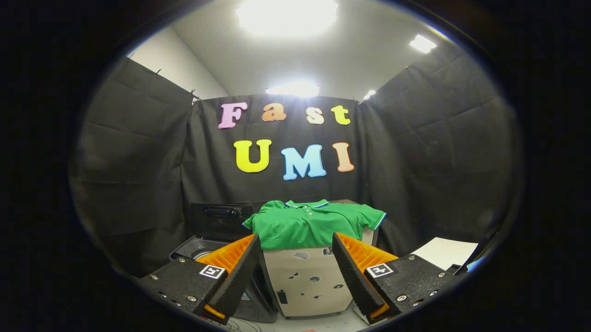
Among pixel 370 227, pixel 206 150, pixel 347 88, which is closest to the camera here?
pixel 370 227

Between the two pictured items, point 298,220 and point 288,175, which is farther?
point 288,175

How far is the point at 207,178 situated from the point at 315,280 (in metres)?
1.041

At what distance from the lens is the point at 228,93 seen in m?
2.444

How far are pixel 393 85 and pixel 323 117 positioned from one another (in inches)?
30.86

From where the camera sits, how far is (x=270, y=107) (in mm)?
1295

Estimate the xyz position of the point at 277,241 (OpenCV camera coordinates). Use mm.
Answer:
(-62, 224, 382)

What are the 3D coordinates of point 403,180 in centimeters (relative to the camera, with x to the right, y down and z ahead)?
(74.8, 7.0, 90.9)

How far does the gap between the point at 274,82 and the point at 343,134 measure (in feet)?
6.738

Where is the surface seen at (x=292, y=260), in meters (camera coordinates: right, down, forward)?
(-0.023, 0.335, 0.417)

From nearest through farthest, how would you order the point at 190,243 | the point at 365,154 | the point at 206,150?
the point at 190,243 → the point at 206,150 → the point at 365,154

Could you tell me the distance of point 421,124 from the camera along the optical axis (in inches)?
28.71

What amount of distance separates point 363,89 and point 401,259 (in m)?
3.426

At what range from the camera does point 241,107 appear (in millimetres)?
1232

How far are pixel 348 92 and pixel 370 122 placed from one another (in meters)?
2.009

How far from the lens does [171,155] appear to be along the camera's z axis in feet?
2.717

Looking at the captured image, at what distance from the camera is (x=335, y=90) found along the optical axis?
103.41 inches

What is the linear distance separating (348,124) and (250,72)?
2073mm

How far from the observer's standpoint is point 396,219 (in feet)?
3.008

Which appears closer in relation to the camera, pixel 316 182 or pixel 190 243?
pixel 190 243

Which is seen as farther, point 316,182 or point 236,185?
point 316,182

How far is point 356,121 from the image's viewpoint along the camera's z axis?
1374 mm

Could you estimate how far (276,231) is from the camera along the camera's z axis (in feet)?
1.270
